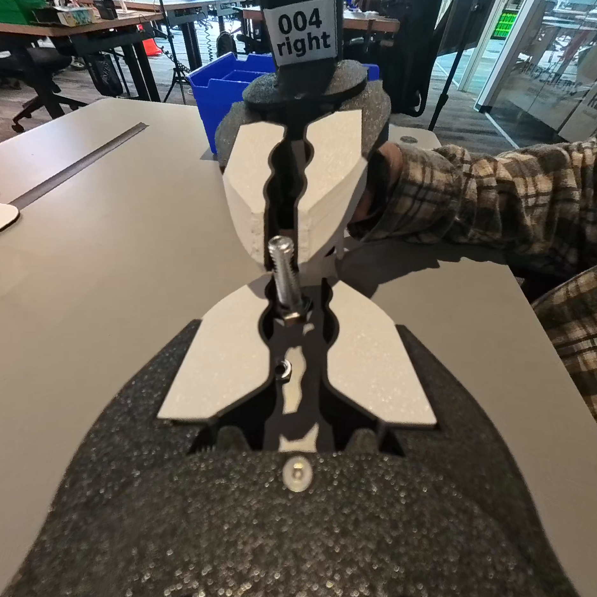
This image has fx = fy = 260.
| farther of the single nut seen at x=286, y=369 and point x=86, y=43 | point x=86, y=43 |
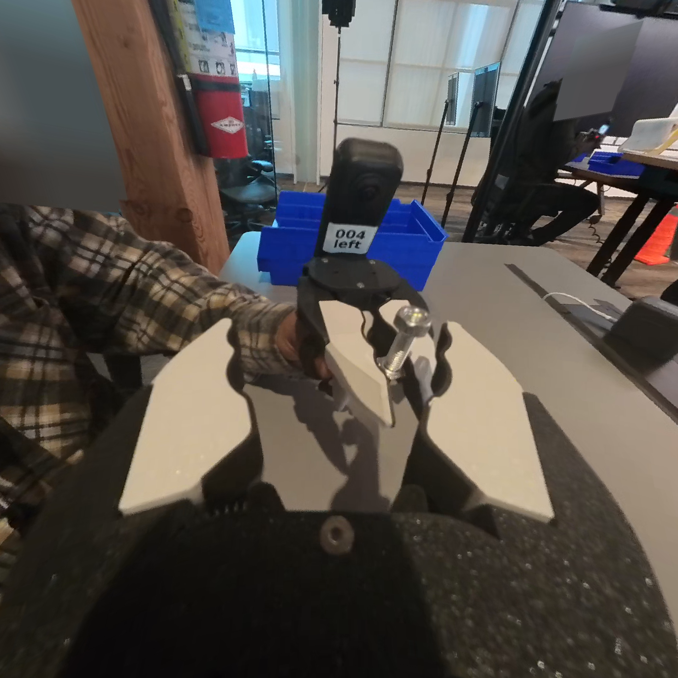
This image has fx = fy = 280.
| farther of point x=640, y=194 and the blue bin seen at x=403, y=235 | point x=640, y=194 |
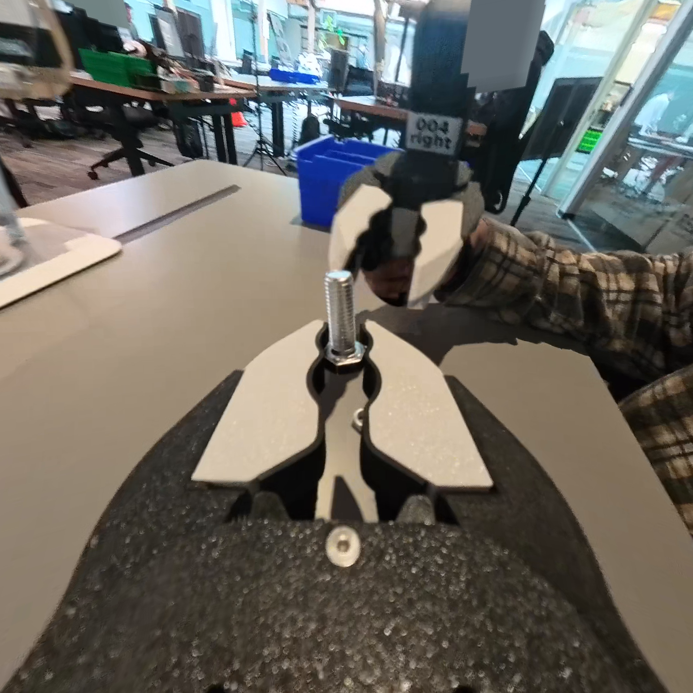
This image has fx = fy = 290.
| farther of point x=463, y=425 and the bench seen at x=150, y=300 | bench seen at x=150, y=300 |
